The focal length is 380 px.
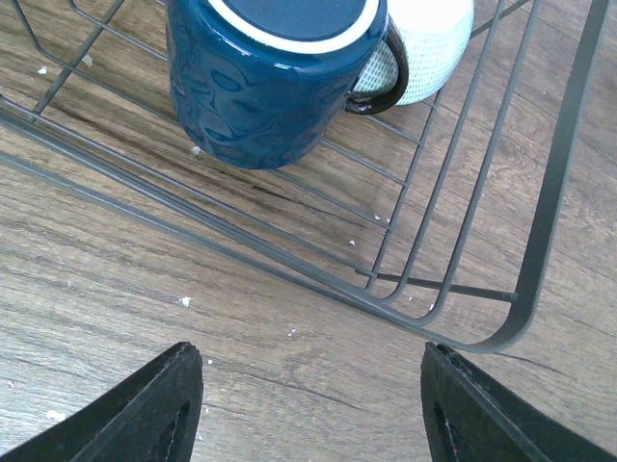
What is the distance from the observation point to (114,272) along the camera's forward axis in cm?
19.5

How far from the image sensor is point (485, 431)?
62 mm

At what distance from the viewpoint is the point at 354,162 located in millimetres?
247

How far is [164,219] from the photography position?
206mm

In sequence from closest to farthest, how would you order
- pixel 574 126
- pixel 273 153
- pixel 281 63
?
pixel 281 63 → pixel 574 126 → pixel 273 153

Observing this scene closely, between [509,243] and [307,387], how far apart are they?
0.18 m

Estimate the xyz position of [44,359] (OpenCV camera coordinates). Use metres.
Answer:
(-0.127, 0.062, 0.180)

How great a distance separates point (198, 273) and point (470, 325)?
0.18 metres

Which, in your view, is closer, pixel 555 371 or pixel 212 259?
pixel 212 259

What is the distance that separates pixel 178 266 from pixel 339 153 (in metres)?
0.12

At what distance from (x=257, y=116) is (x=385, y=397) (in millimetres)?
179

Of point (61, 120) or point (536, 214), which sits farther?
point (61, 120)

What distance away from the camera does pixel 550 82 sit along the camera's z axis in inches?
12.36

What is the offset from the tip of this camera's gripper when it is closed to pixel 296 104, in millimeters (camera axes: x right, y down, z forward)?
(-6, -83, 49)

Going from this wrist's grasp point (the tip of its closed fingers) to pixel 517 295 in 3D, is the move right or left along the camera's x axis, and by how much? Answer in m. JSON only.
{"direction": "right", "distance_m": 0.074}

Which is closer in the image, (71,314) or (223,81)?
(223,81)

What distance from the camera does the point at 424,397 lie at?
0.09 m

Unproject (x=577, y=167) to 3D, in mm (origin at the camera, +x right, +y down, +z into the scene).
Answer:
(224, -52, 307)

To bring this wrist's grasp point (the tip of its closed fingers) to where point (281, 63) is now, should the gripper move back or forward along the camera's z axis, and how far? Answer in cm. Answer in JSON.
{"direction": "forward", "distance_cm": 3.1}

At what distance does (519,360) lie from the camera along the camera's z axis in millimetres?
260

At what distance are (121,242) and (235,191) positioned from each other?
0.221ft

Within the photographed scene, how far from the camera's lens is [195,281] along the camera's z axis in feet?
0.68

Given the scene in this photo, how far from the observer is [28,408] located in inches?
6.89

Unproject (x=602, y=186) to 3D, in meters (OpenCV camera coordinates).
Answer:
(0.247, -0.037, 0.311)

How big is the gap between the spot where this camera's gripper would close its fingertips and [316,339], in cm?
12.9

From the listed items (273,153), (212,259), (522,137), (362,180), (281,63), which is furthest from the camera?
(522,137)

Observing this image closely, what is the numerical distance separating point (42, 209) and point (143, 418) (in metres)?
0.17
